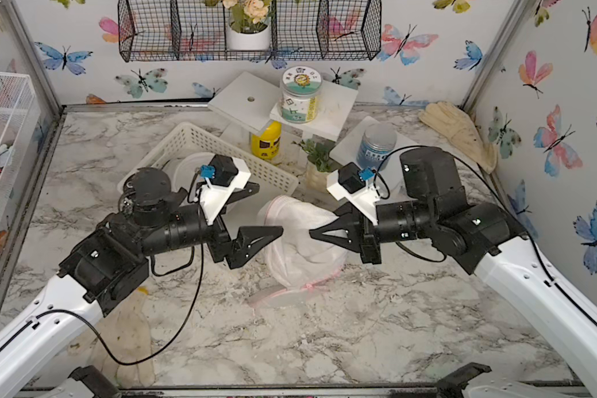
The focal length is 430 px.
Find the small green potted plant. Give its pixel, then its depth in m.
(318, 152), 1.009 m
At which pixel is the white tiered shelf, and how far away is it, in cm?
(250, 102), 103.3 cm
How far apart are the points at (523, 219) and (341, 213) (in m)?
0.652
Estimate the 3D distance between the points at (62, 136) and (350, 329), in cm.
86.3
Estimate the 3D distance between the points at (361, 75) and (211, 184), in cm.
80.3
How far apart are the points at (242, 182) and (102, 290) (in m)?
0.208
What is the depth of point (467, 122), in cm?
120.7
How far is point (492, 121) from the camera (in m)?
1.164
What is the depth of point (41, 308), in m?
0.469
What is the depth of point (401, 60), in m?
1.168
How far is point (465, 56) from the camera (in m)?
1.143
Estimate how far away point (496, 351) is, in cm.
82.9
